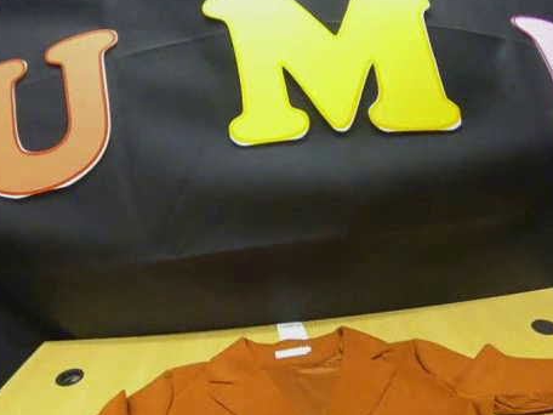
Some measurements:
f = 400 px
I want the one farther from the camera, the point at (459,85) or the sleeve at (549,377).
the point at (459,85)
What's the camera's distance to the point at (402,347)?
approximately 53.3 centimeters
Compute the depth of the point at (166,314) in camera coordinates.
approximately 63.5 centimeters
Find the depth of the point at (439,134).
approximately 55.0 centimeters
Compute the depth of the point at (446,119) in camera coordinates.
approximately 54.6 centimeters
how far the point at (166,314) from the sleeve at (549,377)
approximately 64.2 centimeters
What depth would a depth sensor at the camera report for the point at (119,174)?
approximately 55.6 centimeters
